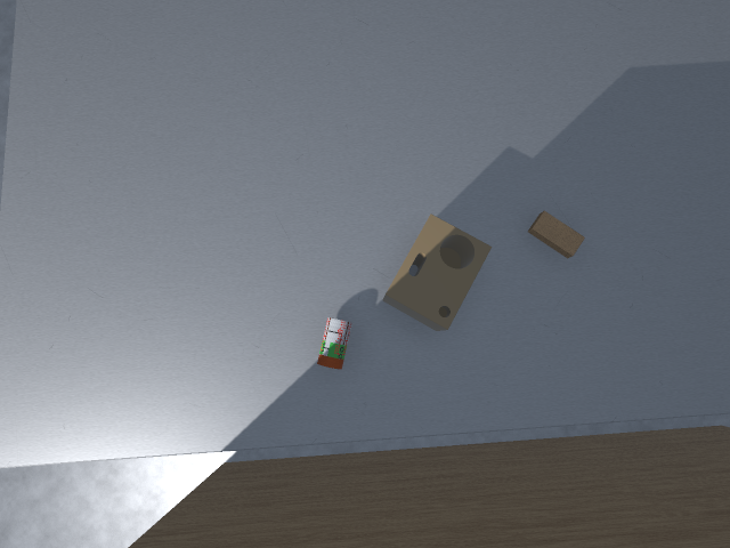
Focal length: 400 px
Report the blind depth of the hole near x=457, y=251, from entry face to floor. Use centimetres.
6.8 cm.
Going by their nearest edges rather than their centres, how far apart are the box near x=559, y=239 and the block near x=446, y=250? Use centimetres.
8.5 cm.
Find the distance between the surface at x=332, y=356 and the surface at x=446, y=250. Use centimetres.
20.9 cm.
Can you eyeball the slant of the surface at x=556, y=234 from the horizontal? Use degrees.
1°.
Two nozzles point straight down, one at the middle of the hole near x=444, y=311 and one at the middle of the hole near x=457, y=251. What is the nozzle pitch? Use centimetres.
7.3 cm.
